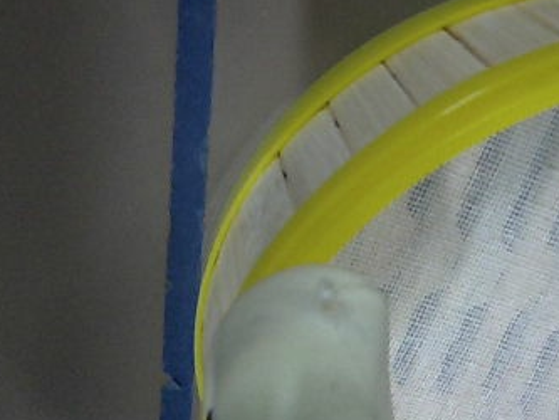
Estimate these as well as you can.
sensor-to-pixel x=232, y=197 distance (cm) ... 21.8
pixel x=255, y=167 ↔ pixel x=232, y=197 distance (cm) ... 1.3
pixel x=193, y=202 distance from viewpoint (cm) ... 22.7
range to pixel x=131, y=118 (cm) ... 21.4
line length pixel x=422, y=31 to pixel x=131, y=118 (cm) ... 8.2
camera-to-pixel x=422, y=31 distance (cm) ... 19.8
